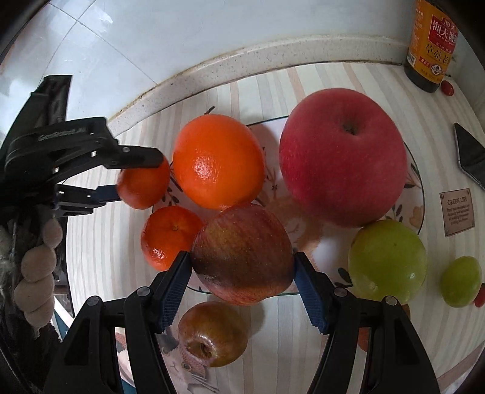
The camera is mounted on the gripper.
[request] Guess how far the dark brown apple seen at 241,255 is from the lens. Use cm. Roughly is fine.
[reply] 10
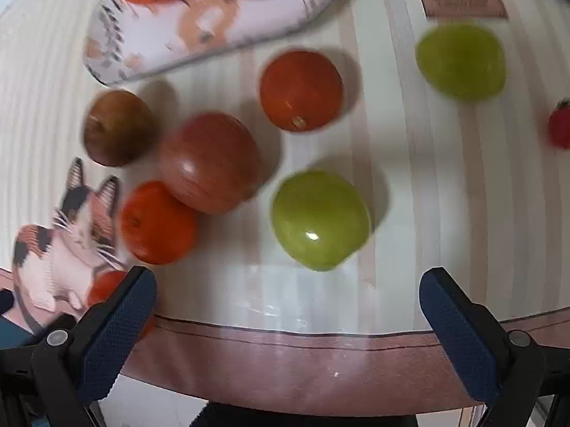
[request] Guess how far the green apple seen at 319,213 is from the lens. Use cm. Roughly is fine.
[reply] 17
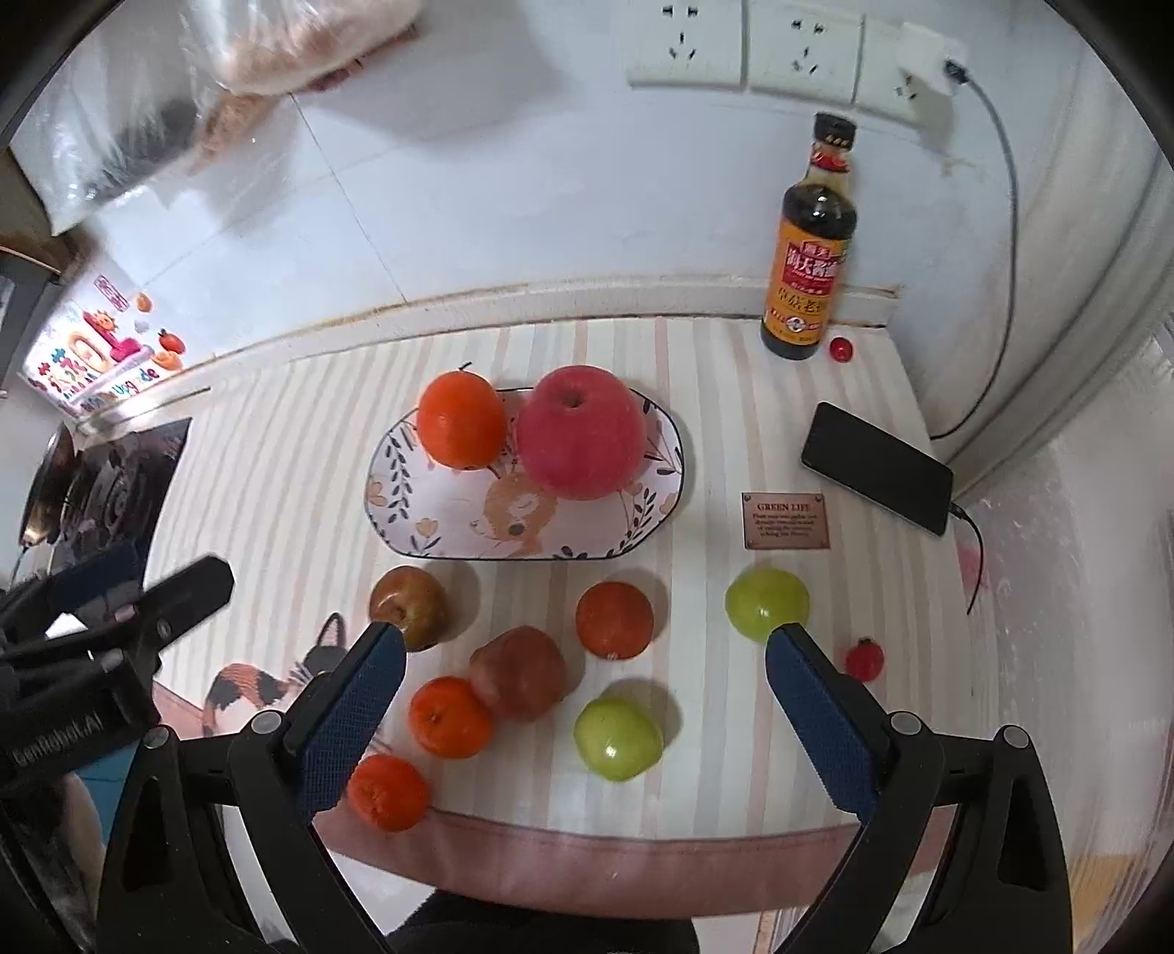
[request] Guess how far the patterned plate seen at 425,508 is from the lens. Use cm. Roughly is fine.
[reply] 38
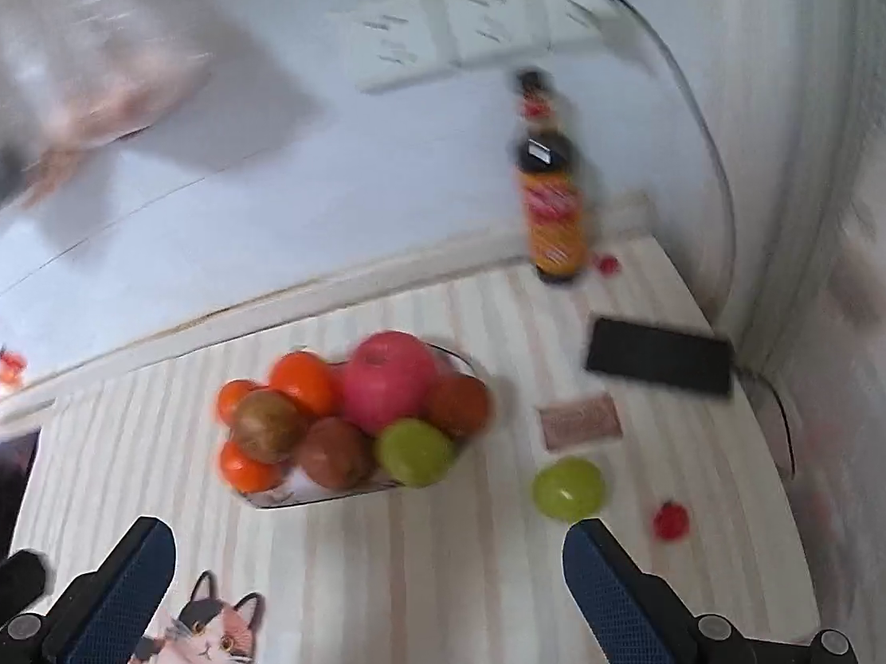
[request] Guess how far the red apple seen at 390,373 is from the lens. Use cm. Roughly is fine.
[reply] 42
